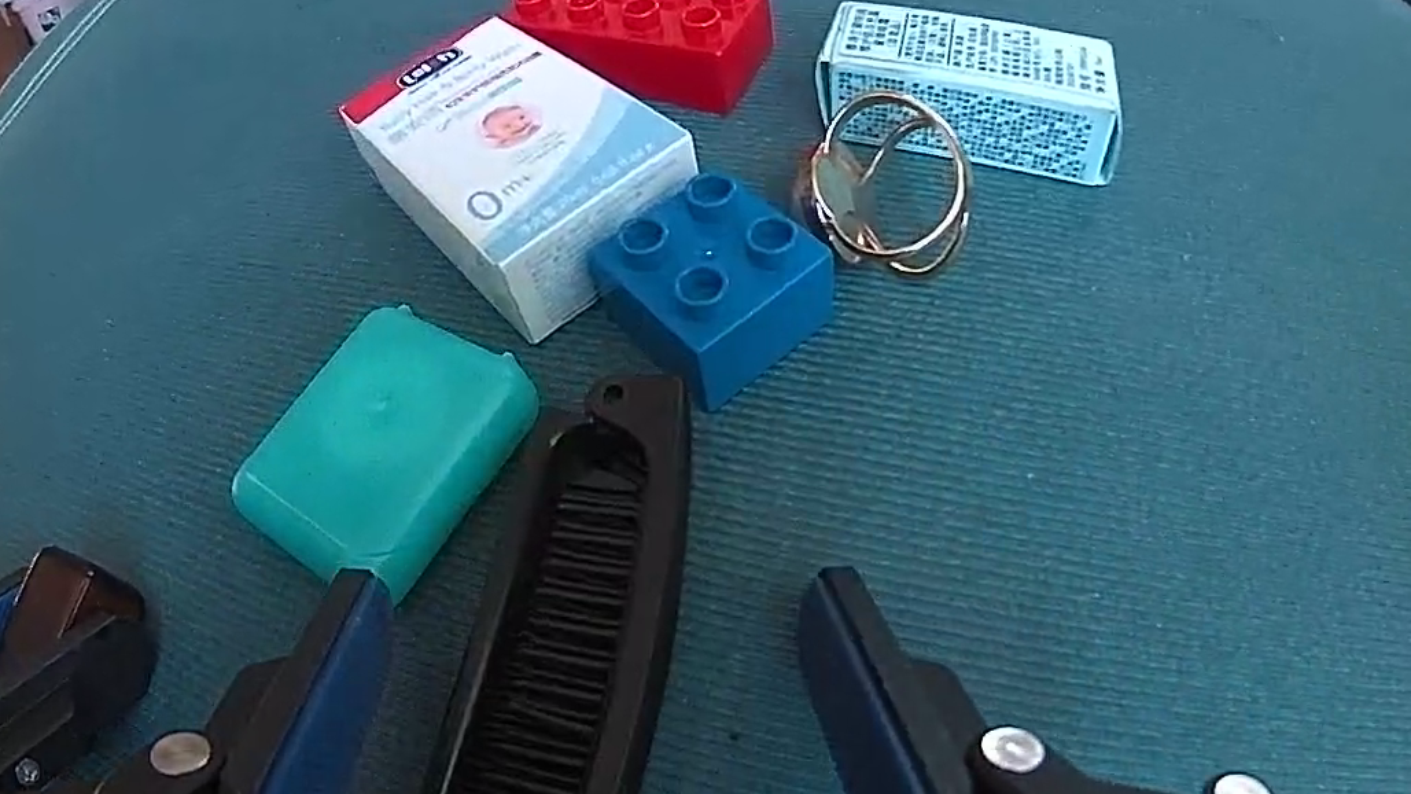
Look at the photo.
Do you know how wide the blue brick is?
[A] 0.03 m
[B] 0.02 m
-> [A] 0.03 m
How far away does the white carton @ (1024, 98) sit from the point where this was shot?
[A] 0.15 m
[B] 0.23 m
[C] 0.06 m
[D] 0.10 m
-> [A] 0.15 m
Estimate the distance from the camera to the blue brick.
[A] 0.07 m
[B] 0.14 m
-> [B] 0.14 m
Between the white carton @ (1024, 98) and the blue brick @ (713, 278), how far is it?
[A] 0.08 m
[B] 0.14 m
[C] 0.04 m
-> [A] 0.08 m
